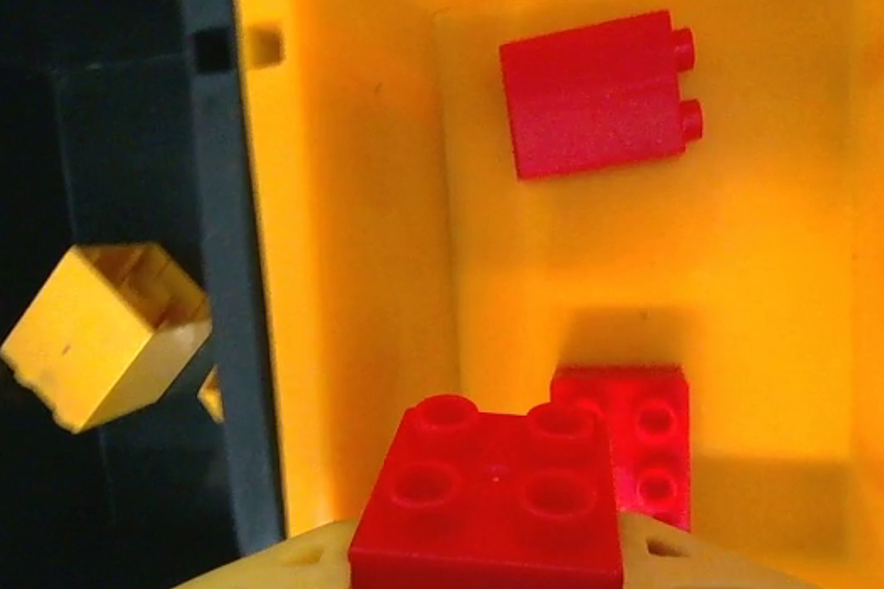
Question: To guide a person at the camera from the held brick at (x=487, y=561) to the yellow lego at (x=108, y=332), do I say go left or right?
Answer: Left

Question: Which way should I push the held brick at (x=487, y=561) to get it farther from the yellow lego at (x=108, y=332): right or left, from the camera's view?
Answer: Right

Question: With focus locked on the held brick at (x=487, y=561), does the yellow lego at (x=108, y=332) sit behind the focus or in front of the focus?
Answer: Behind the focus

